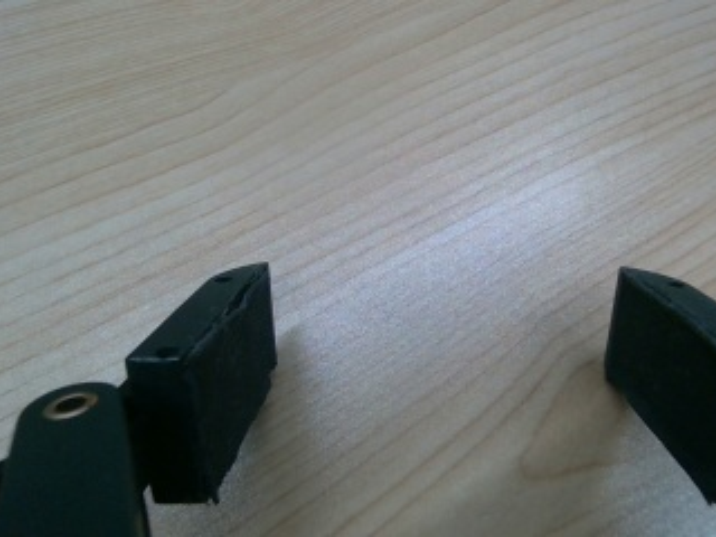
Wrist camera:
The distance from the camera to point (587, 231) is 0.117 metres.
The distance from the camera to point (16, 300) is 0.117 metres.
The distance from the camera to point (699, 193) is 0.121 metres.
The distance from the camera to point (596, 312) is 0.107 metres.
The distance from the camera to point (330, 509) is 0.092 metres.
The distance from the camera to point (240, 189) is 0.130 metres.
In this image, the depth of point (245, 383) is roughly 0.079 metres.
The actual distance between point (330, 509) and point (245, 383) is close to 0.032 metres.
